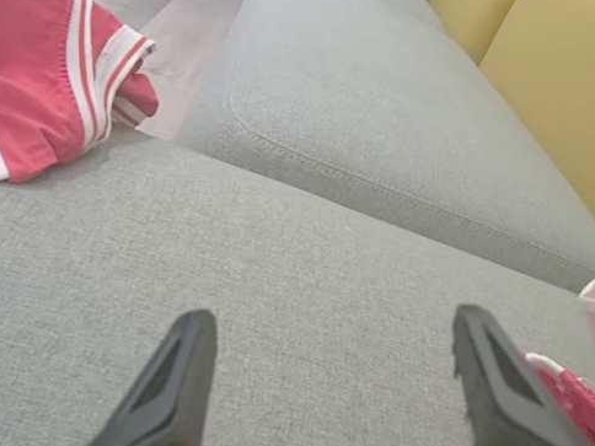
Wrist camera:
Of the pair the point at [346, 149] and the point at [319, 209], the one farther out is the point at [346, 149].
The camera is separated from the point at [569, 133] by 1058 millimetres.
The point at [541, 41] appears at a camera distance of 1318 millimetres.
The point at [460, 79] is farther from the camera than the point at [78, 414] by 872 millimetres.
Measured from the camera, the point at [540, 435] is 72 millimetres away.
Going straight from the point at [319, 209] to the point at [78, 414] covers 266 millimetres.
